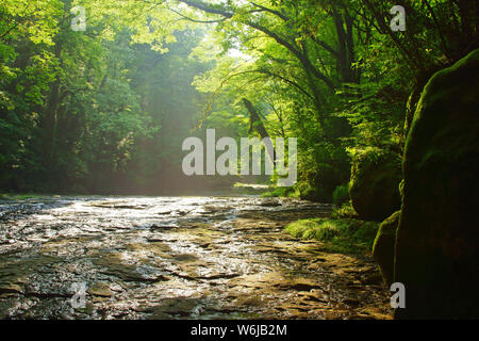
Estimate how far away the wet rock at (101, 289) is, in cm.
270.4
